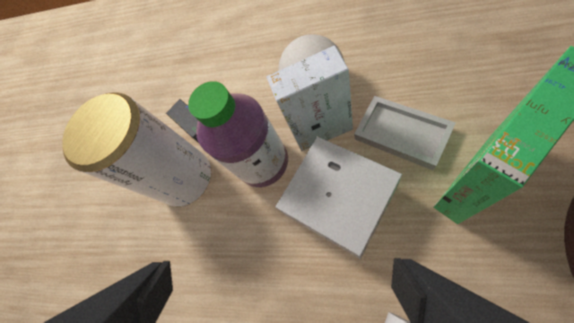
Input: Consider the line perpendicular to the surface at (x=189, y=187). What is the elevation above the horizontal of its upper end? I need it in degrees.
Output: 0
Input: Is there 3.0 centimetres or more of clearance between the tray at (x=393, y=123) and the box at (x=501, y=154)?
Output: No
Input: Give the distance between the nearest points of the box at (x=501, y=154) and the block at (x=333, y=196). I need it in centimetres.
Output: 3.3
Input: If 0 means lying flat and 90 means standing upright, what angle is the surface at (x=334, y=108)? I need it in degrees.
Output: 90
